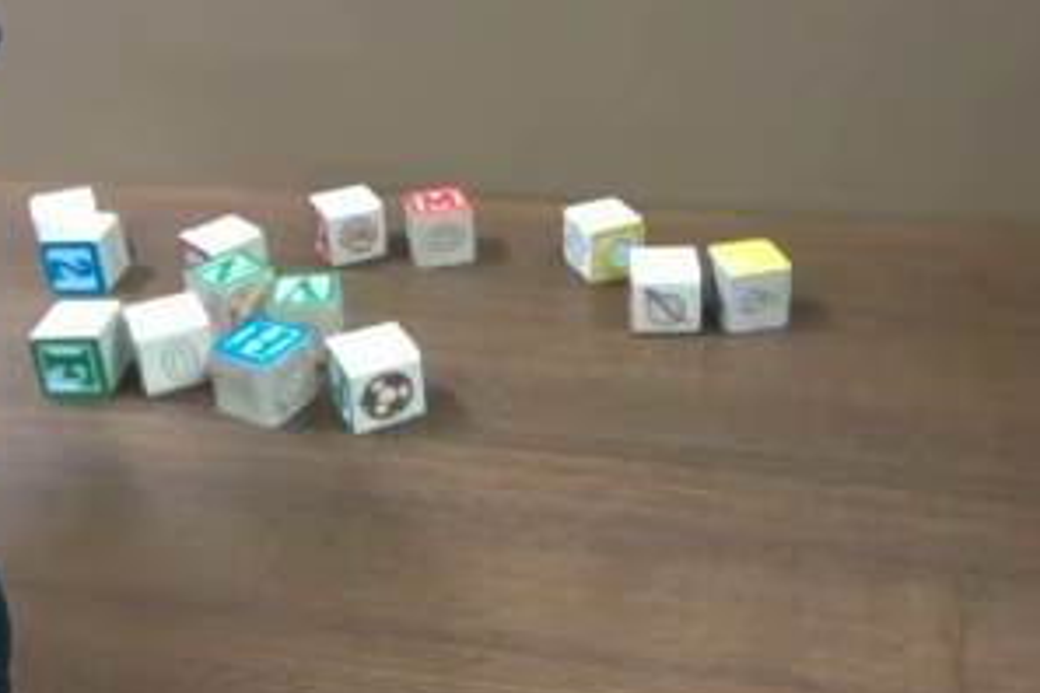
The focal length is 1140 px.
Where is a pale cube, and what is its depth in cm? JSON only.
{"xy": [166, 323], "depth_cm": 46.7}
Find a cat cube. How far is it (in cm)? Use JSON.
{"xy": [82, 358], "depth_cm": 46.5}
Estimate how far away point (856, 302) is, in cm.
53.4
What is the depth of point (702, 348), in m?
0.498
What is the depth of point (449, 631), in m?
0.350
